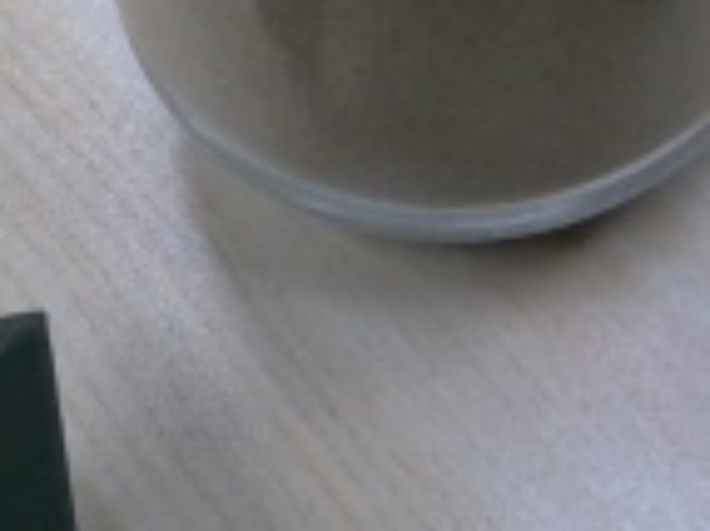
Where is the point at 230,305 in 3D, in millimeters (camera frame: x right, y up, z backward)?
(-16, -5, -148)

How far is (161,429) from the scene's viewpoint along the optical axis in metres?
0.14

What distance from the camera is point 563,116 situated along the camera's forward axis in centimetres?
12.6

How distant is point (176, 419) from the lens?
14.1cm

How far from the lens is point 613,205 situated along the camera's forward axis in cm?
13.9

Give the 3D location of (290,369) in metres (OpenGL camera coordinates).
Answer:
(-0.008, -0.014, -0.143)

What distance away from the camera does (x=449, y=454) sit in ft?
0.44

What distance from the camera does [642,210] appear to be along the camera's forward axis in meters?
0.15

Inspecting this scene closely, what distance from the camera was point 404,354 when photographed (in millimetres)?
142

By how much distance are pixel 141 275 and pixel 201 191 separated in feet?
0.05

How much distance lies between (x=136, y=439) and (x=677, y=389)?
0.07 metres

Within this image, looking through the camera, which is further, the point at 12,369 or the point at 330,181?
the point at 330,181

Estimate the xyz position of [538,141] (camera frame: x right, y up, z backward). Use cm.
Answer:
(2.2, 1.5, -12.8)

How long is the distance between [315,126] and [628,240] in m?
0.05

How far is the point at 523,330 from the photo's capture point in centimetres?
14.2

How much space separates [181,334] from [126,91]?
43 millimetres

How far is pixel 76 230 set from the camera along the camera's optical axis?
15.6cm
